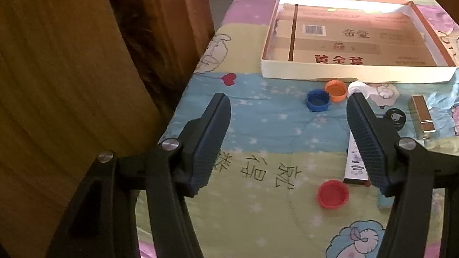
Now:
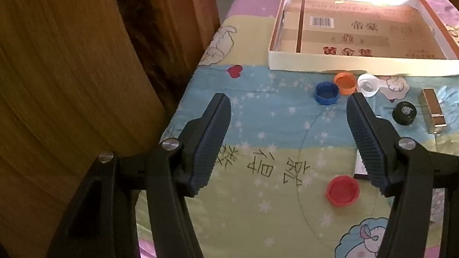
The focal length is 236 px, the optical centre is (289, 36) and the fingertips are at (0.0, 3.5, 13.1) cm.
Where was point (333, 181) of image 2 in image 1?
[323, 185]
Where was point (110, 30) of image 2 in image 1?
[105, 37]
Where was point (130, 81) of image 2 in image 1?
[125, 87]
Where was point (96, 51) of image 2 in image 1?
[90, 57]
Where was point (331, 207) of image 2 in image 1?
[321, 209]
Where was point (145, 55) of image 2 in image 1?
[140, 61]
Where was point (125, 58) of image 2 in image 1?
[119, 63]
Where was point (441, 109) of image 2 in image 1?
[430, 116]
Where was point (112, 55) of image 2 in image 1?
[106, 60]
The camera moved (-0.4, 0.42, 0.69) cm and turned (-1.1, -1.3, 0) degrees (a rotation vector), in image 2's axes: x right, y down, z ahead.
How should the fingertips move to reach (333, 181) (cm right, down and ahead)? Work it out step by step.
In image 1: (323, 185)
Lens distortion: too large to triangulate
Depth ≈ 19.2 cm
Right of the camera ≈ 4.2 cm
Down from the camera ≈ 13.9 cm
From the fingertips = (right, down, depth) - fingertips = (4.2, 13.9, 19.2) - (0.0, 3.5, 13.1) = (4.2, 10.4, 6.1) cm
If I closed now, would that point be between the fingertips? no
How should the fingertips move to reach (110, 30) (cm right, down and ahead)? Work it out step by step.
In image 1: (105, 37)
Lens distortion: too large to triangulate
Depth ≈ 16.9 cm
Right of the camera ≈ -16.3 cm
Down from the camera ≈ -0.5 cm
From the fingertips = (right, down, depth) - fingertips = (-16.3, -0.5, 16.9) - (0.0, 3.5, 13.1) = (-16.3, -4.0, 3.8) cm
If I closed now, would that point be between the fingertips? no
